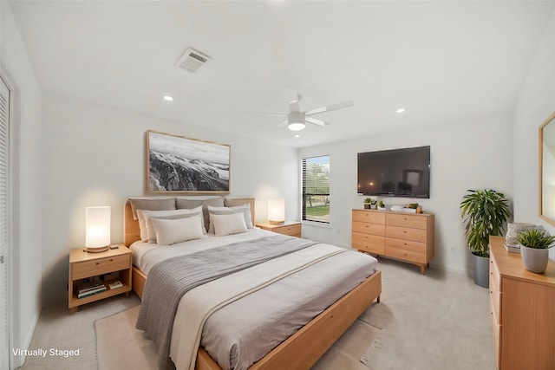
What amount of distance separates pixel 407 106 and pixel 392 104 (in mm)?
234

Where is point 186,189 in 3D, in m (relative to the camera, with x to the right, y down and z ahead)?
(-1.50, 0.07, 3.68)

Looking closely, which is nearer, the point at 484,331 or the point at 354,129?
the point at 484,331

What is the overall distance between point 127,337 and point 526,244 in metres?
3.19

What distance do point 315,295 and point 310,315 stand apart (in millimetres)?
142

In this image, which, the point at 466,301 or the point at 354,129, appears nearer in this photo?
the point at 466,301

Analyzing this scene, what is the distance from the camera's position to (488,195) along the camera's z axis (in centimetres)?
307

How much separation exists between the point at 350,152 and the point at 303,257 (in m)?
3.14

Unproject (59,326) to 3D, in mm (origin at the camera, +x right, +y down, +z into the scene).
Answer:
(-2083, 1350, 2131)

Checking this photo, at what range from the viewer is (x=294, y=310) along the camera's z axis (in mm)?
1528

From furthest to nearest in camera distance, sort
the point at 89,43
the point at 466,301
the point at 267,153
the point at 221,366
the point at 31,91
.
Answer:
the point at 267,153
the point at 466,301
the point at 31,91
the point at 89,43
the point at 221,366

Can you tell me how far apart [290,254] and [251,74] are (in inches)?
75.8

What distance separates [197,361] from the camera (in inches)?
54.0

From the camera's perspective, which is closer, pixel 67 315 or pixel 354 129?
pixel 67 315

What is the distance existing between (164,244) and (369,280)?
2439 mm

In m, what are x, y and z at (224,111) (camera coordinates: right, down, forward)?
(-0.74, -1.02, 3.10)

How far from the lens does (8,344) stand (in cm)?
156

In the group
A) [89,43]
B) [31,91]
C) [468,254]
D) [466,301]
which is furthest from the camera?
[468,254]

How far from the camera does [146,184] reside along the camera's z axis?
3281 mm

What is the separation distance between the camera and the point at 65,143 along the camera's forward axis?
2.64m

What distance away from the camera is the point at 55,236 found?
8.41 feet

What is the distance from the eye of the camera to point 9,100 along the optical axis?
167 centimetres

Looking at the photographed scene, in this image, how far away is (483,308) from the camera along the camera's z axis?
252cm
